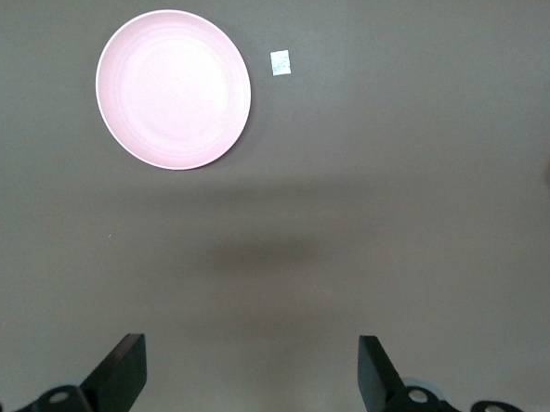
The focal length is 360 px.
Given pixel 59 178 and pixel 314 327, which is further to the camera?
pixel 314 327

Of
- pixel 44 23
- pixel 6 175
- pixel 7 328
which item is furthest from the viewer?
pixel 7 328

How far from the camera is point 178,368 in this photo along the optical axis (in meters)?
0.593

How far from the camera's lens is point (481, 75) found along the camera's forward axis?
49.6 centimetres

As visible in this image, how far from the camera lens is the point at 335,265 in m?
0.557

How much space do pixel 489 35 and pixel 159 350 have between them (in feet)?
2.219

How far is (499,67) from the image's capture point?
0.493 metres

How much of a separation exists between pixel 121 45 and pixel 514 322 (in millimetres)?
728

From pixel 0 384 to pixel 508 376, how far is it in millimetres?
858

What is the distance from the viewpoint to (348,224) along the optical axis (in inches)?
21.31

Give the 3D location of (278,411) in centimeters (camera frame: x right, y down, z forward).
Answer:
(0.6, 35.7, 61.9)

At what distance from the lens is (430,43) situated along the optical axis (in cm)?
48.4

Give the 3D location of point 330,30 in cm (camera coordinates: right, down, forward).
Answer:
(7.3, -23.4, 47.6)

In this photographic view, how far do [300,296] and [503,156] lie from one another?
368mm

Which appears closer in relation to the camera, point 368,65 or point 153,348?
point 368,65

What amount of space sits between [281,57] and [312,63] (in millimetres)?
43

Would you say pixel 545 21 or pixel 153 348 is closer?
pixel 545 21

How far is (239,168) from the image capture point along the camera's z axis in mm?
516

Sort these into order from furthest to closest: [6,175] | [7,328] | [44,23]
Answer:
[7,328] > [6,175] > [44,23]

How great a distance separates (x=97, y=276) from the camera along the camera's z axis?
550 millimetres

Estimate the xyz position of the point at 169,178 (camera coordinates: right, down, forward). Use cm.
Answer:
(-15.1, -3.9, 51.7)

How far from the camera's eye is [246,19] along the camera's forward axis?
47.0 centimetres

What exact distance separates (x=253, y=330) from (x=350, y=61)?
43.1 cm
